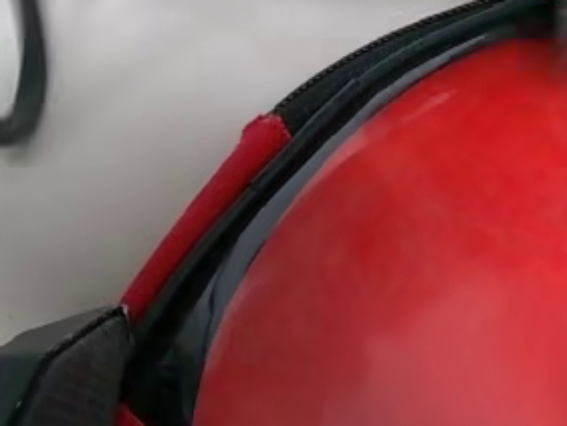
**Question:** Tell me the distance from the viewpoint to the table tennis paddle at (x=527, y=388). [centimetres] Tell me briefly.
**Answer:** In camera coordinates, the table tennis paddle at (x=527, y=388) has a depth of 10.2cm.

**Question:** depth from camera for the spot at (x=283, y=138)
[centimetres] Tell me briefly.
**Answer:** Seen from the camera, the spot at (x=283, y=138) lies at a depth of 11.7cm.

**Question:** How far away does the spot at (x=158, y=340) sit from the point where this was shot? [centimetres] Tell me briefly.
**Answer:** Seen from the camera, the spot at (x=158, y=340) lies at a depth of 9.9cm.

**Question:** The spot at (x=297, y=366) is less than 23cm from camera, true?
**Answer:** yes

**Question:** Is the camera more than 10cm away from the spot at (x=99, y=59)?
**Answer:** yes

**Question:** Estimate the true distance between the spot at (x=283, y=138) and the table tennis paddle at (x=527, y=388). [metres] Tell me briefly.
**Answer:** The estimated distance from the table tennis paddle at (x=527, y=388) to the spot at (x=283, y=138) is 0.049m.

